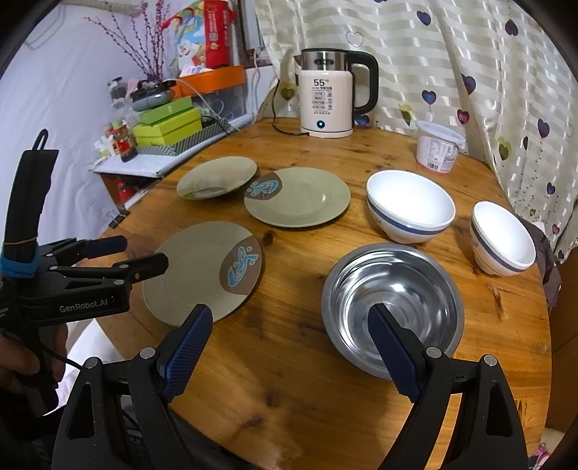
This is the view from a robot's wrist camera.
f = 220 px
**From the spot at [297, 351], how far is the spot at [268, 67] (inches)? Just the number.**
34.2

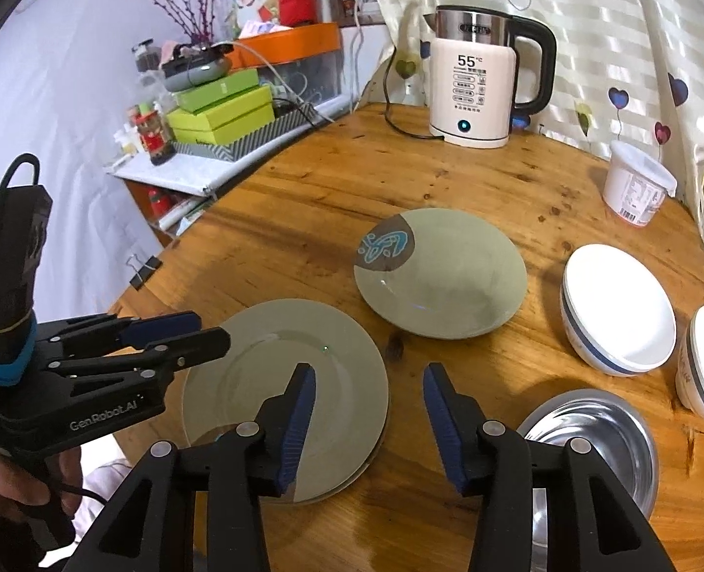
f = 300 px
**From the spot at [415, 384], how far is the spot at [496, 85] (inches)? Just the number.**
16.8

